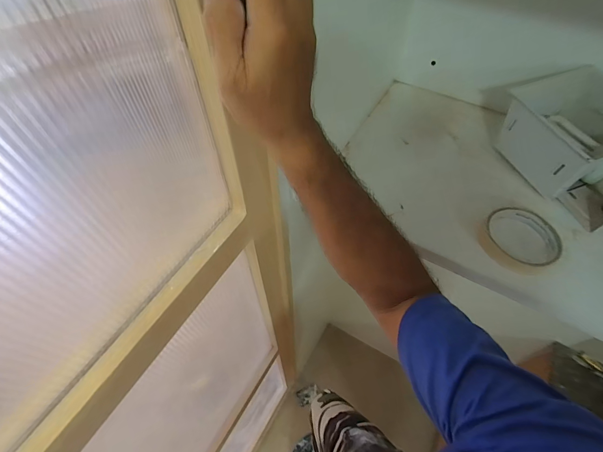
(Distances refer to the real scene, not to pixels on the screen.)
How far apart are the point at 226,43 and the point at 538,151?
0.415 metres

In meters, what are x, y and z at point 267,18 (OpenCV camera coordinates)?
(-0.020, -0.121, 0.182)

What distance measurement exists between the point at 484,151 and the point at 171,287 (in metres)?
0.476

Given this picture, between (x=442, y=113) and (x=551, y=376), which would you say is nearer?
(x=442, y=113)

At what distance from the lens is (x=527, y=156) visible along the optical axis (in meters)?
0.425

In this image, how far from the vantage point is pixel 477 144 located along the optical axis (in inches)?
19.06

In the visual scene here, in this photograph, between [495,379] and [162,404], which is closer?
[495,379]

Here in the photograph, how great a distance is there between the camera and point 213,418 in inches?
32.82

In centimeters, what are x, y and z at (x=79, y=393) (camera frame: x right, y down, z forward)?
(-18.9, 14.2, 26.6)

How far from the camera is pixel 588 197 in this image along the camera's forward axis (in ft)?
1.397

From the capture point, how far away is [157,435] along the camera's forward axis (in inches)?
29.66

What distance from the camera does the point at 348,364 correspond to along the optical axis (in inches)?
71.15

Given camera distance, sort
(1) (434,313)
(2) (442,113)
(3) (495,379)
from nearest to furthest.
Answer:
(3) (495,379)
(1) (434,313)
(2) (442,113)

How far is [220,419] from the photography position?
0.838 metres

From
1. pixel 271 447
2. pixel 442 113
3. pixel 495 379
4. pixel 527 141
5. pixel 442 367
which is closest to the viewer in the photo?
pixel 495 379

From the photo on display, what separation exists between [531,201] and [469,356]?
0.920ft

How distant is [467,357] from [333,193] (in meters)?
0.173

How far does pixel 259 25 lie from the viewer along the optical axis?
0.601ft

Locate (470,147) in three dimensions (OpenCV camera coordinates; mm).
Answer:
(261, -121, 483)

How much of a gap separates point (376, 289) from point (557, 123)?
14.72 inches

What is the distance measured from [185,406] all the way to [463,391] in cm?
80.3

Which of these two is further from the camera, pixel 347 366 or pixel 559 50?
pixel 347 366

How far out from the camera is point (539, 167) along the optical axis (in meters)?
0.413
